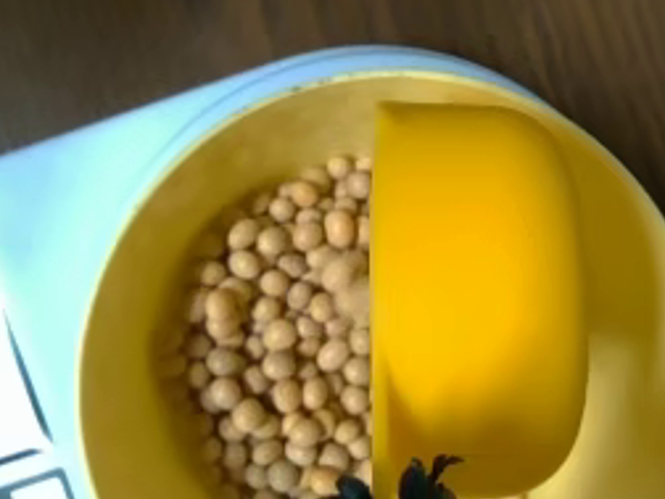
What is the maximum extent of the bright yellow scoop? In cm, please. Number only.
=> 5.5
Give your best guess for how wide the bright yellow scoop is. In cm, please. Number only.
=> 2.8
